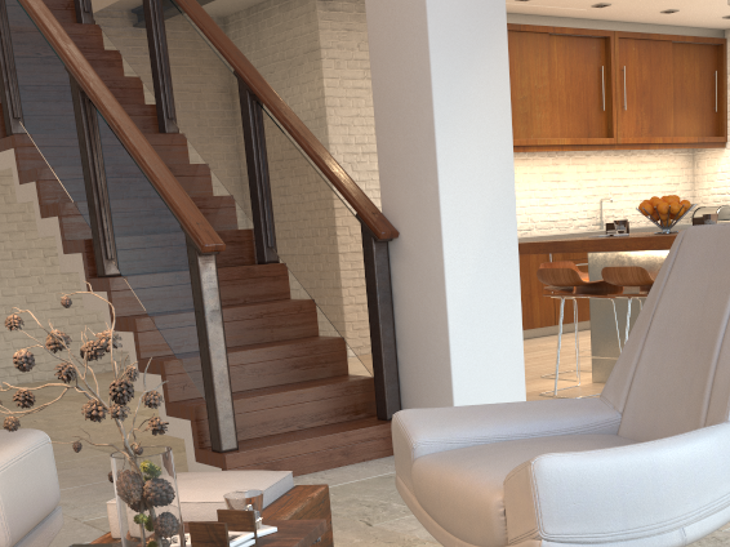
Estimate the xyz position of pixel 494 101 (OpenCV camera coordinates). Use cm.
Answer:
(59, -75, 529)

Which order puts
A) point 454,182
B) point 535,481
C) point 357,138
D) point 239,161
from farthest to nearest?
point 357,138 → point 239,161 → point 454,182 → point 535,481

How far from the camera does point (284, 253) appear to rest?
20.1 feet

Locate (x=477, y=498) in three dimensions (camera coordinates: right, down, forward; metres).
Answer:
(0.27, 0.54, 2.70)

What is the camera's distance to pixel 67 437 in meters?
6.72

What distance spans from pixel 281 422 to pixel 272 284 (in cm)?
107

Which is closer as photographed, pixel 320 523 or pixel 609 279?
pixel 320 523

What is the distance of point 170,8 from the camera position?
271 inches

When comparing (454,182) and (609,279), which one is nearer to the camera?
(454,182)

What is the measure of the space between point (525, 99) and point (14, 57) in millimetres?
5300

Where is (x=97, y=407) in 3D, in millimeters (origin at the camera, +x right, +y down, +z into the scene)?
(-506, 252, 2165)

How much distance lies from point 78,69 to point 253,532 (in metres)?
3.72

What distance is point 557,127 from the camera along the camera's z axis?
10.9m

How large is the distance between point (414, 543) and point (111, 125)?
2.60 metres

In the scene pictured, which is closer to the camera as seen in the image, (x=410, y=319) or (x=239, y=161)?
(x=410, y=319)

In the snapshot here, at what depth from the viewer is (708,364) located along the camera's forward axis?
116 inches

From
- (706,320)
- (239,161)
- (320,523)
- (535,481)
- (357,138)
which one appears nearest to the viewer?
(535,481)

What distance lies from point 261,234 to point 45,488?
290cm

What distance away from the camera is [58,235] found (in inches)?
241

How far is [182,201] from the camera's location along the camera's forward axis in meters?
5.02

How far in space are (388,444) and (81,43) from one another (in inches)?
148

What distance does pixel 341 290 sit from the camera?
5.71 metres

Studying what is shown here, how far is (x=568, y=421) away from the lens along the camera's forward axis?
130 inches
